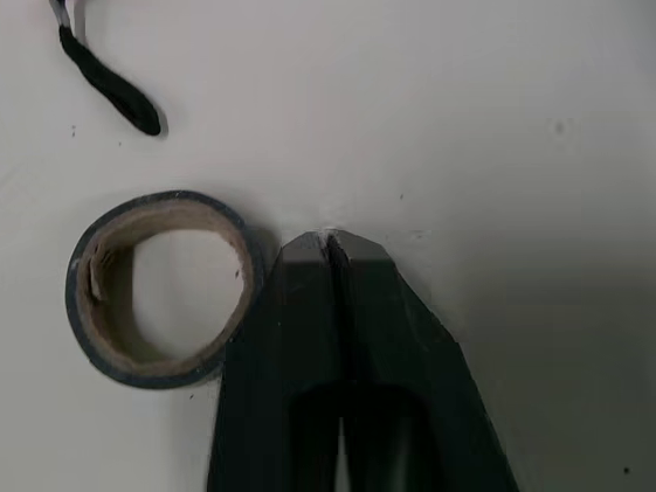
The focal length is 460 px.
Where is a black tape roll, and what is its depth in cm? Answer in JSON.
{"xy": [137, 220], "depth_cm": 10.3}
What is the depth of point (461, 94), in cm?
11.5
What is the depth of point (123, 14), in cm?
13.6
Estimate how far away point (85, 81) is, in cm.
12.8
